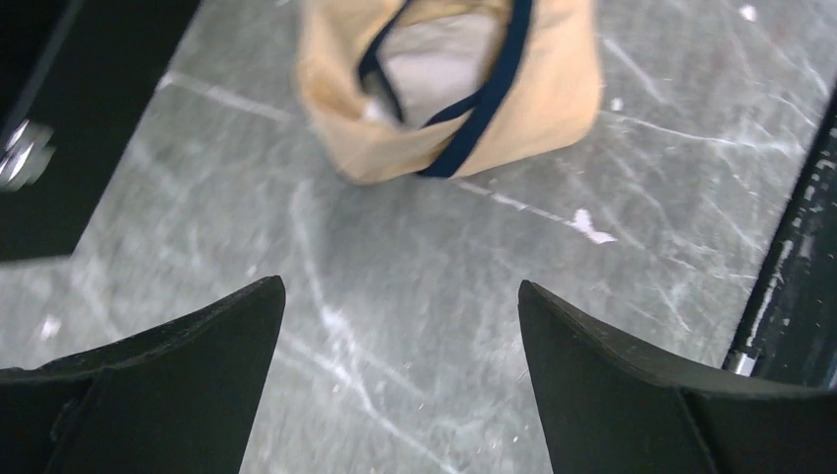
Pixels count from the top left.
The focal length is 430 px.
**Question:** The fabric at 448,86, relative to the gripper: left side or right side?
**Answer:** Right, as far as I can tell.

**Question:** If the gripper moves 30 centimetres in the direction it points, is it still short of the fabric at 448,86, or not? Yes or no?
**Answer:** no

